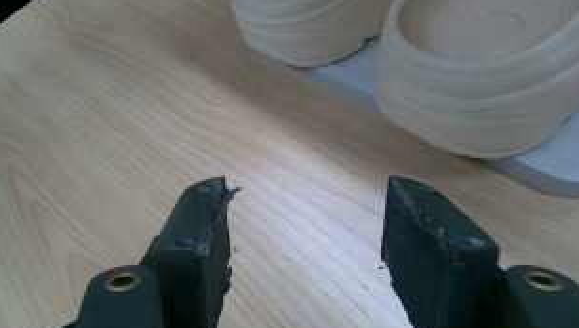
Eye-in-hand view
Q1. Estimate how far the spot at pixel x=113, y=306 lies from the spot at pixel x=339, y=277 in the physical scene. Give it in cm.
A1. 14.1 cm.

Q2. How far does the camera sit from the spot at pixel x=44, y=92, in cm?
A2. 33.5 cm.

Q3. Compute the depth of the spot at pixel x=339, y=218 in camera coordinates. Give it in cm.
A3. 20.7 cm.

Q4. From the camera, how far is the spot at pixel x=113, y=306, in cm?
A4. 6.2 cm.

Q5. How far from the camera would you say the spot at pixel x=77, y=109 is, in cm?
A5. 31.1 cm.

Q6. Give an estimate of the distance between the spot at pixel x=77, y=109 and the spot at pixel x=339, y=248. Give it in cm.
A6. 23.2 cm.

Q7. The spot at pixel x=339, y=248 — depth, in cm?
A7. 19.8 cm.

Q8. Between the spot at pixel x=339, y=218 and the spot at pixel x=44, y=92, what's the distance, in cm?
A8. 27.4 cm.

